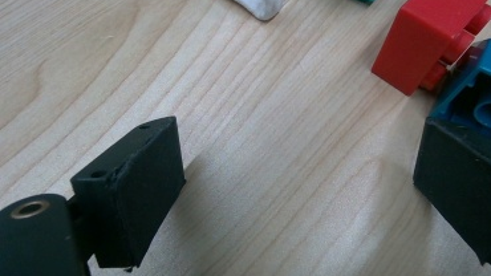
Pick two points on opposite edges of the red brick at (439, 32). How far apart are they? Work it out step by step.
Real span ≈ 2.4 cm
Edges: (405, 5), (463, 51)
Span in the image = √((463 - 405)² + (51 - 5)²) = 74 px
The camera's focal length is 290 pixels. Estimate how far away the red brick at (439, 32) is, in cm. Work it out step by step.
Depth = focal length × real span / span in the image = 290 × 2.4 / 74 = 9.4 cm
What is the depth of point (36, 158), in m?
0.102
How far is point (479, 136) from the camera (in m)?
0.070
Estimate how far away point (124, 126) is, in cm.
10.7
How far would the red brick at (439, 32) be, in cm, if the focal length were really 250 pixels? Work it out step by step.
Depth = focal length × real span / span in the image = 250 × 2.4 / 74 = 8.1 cm
